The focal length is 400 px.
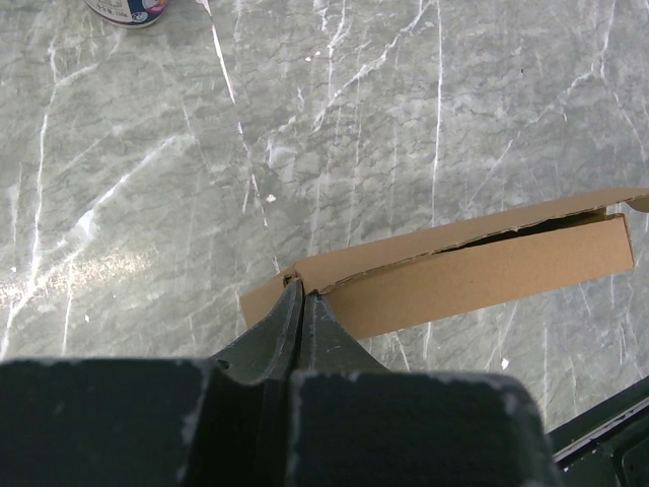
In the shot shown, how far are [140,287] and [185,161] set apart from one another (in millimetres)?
91

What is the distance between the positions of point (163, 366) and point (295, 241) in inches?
10.28

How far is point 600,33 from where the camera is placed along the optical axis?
1.473ft

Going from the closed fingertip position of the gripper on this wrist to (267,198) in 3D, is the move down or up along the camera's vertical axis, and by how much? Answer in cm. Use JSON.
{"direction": "up", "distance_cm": 5.3}

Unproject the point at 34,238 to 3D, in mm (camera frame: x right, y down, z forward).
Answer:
(-176, -4, 240)

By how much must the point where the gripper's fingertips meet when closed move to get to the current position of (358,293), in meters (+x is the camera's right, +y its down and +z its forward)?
(0.020, 0.002, 0.011)

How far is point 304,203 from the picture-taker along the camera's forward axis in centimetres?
30.2

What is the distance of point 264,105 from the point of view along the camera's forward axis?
11.86 inches

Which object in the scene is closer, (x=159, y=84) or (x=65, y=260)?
(x=65, y=260)

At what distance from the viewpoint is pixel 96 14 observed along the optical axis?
0.884 feet

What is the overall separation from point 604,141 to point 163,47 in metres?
0.445

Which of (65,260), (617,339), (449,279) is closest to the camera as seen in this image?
(449,279)

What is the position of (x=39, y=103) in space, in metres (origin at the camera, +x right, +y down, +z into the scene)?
(-0.182, -0.091, 0.251)

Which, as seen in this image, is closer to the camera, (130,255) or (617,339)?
(130,255)

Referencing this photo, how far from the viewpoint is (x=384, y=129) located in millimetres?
334

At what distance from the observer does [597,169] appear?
0.416 metres

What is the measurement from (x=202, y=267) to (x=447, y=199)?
21.2 centimetres

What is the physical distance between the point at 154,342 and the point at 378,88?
26.4 centimetres

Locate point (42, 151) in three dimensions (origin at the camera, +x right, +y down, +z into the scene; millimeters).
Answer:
(-178, -60, 248)

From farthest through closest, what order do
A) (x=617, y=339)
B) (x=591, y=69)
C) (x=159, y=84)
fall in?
(x=591, y=69), (x=617, y=339), (x=159, y=84)

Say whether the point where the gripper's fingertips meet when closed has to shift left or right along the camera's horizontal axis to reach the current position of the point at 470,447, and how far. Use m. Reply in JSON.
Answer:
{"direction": "right", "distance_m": 0.017}

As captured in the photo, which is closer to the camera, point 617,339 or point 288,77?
point 288,77

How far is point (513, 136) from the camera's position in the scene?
0.382m

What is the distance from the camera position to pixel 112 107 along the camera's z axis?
265 millimetres

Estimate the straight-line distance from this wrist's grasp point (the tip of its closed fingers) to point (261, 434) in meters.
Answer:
0.094

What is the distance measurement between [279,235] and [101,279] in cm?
11.9

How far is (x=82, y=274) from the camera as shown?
24.6cm
